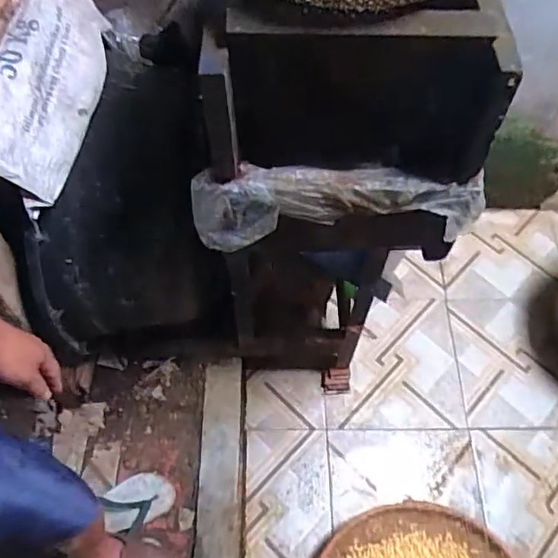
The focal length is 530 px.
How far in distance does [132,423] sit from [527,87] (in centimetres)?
135.0

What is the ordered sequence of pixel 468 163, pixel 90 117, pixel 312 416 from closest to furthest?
1. pixel 468 163
2. pixel 90 117
3. pixel 312 416

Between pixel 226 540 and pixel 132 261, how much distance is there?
66.5 centimetres

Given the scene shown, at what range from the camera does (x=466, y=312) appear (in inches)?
64.55

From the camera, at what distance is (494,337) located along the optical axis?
5.281ft

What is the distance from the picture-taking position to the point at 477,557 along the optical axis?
1.287 meters

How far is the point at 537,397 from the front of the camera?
1525mm

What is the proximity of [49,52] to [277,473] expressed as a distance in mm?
1093

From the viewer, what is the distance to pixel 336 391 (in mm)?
1487

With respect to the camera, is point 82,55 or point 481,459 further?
point 481,459

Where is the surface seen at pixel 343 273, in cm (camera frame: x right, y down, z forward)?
(13.2, -1.2, 106.9)

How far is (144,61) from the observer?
1.069 metres

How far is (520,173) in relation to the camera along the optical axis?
64.60 inches

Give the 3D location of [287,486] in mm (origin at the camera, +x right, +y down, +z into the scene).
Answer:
(23, 541, 1375)

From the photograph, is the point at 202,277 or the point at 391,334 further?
the point at 391,334

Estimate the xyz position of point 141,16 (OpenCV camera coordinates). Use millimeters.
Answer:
(-318, -605, 1214)

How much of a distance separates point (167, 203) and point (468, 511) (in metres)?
1.069

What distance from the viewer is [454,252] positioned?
1.703m

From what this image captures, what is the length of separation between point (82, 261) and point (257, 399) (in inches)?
27.41

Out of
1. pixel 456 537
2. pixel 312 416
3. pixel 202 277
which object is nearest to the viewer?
pixel 202 277

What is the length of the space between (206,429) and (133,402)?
202 millimetres

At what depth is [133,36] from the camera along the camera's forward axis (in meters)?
1.136
